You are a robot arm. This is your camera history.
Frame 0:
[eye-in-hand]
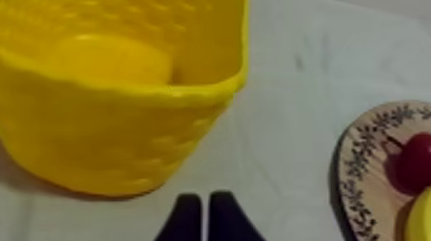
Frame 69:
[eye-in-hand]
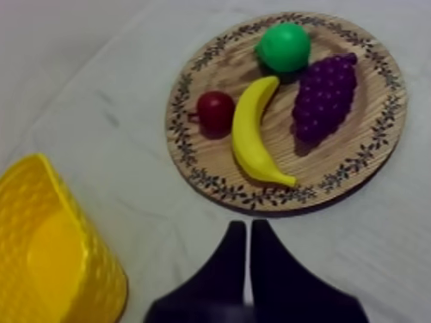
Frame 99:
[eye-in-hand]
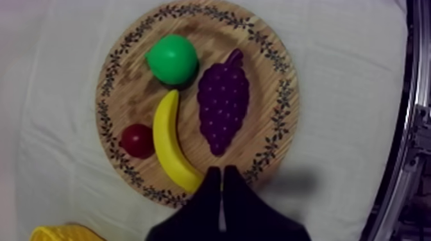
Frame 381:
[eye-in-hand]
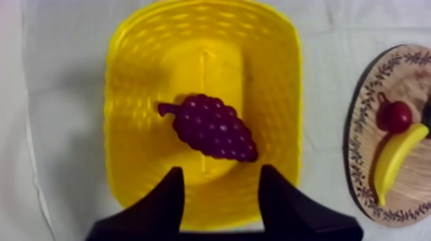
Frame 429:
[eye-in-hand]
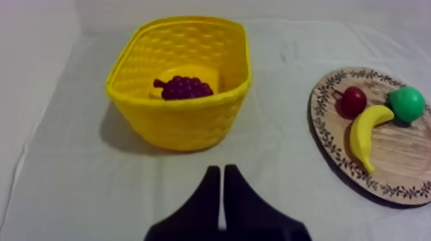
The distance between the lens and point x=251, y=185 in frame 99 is 33.5 centimeters.
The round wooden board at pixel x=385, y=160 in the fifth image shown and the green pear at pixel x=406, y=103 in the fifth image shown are 12.1 centimeters apart.
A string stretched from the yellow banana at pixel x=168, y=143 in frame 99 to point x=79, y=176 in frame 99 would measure 22.4 centimeters.
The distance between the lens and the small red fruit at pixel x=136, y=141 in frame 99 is 33.9 centimeters.
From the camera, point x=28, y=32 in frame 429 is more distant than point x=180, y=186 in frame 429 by 6.3 centimeters.
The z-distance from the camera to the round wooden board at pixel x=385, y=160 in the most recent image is 33.1 centimeters.
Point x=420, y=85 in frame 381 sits 32.4 centimeters from the camera.
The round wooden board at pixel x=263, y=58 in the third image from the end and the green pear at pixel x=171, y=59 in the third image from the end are 12.7 centimeters apart.
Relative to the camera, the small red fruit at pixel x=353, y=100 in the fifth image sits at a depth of 37.3 centimeters.
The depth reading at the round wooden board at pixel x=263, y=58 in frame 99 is 33.6 centimeters.
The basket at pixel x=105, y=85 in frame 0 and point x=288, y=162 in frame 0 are 20.9 centimeters apart.
